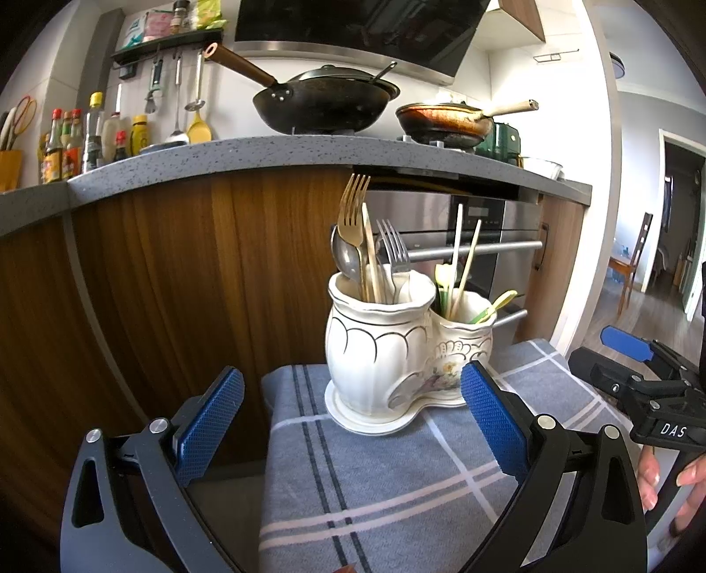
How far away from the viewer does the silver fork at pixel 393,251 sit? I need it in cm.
23.5cm

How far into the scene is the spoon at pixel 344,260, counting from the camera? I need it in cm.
22.3cm

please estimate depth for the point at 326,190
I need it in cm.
39.3cm

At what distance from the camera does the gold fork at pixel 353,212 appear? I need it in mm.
229mm

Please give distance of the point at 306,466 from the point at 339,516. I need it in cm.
6.2cm

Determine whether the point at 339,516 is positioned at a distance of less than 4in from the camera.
No

